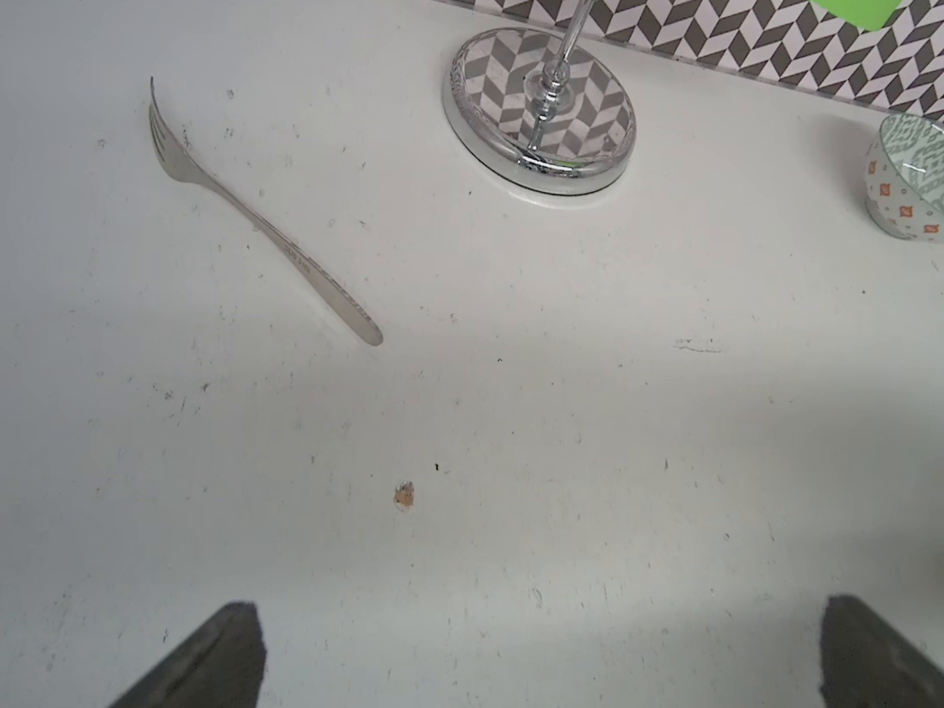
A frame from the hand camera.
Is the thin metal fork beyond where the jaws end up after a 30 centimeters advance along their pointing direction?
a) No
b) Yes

a

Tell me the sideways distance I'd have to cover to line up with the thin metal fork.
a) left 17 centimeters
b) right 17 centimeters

a

